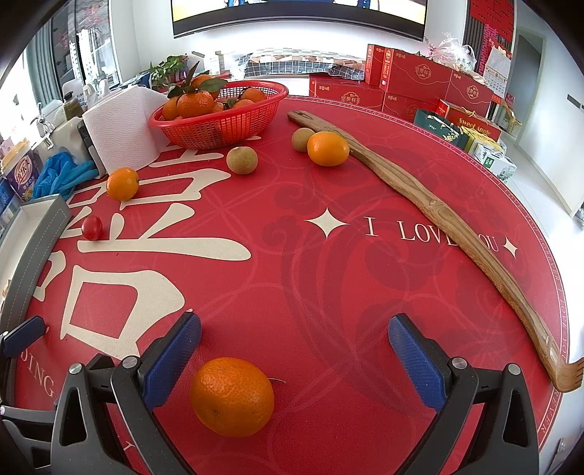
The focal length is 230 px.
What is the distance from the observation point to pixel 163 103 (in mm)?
219

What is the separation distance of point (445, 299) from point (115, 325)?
0.707 ft

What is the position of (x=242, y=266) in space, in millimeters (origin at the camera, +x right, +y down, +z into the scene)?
(-31, 10, 135)

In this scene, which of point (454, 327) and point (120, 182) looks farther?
point (120, 182)

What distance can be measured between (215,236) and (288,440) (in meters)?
0.13

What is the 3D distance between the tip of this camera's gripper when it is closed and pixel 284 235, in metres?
0.05

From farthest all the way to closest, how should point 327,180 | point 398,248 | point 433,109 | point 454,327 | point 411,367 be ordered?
point 433,109 → point 327,180 → point 398,248 → point 454,327 → point 411,367

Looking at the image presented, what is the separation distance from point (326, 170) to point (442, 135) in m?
1.07

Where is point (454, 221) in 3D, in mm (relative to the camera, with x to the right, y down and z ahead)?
(132, -23, 149)

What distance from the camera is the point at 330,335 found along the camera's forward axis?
11.0cm

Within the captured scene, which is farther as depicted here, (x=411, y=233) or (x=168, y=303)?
(x=411, y=233)

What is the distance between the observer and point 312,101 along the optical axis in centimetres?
32.9

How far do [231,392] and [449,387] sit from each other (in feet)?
0.26

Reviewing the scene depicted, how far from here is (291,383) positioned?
0.10m

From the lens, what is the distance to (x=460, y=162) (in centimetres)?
23.4

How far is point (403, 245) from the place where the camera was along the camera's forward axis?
0.475 feet

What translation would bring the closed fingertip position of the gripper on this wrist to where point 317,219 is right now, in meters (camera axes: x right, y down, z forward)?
(0.015, -0.058, 0.029)

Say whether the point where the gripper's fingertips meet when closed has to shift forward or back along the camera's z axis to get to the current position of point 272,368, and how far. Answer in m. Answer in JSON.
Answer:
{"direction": "back", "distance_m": 0.029}

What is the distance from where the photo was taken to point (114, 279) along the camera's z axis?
0.13 meters

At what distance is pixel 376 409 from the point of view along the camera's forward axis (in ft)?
0.28

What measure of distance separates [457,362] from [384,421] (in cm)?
5.0

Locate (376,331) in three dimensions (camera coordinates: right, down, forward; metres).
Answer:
(0.044, 0.044, 0.111)

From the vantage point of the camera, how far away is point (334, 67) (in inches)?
41.61

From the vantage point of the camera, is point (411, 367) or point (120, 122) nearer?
point (411, 367)

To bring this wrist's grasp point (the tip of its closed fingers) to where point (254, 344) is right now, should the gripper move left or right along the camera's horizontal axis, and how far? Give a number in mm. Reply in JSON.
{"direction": "left", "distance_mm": 22}

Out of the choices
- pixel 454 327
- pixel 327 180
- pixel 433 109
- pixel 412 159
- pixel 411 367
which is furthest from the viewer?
pixel 433 109

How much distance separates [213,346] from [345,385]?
7.0 cm
